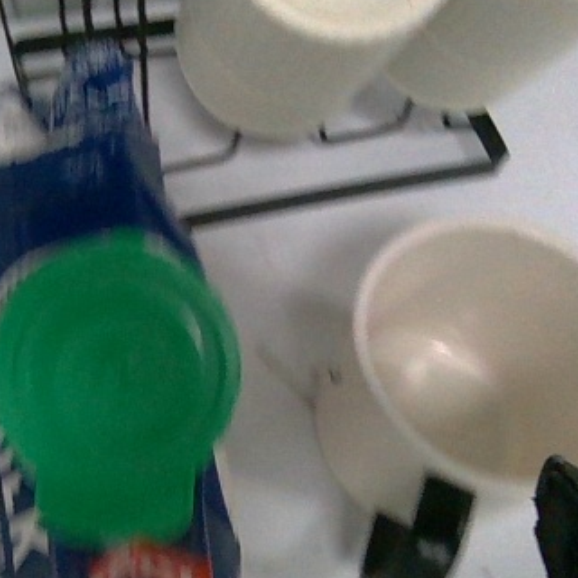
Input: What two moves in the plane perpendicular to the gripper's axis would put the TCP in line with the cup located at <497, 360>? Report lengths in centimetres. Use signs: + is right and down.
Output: [11.8, 9.5]
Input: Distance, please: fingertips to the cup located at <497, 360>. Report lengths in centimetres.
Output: 22.4
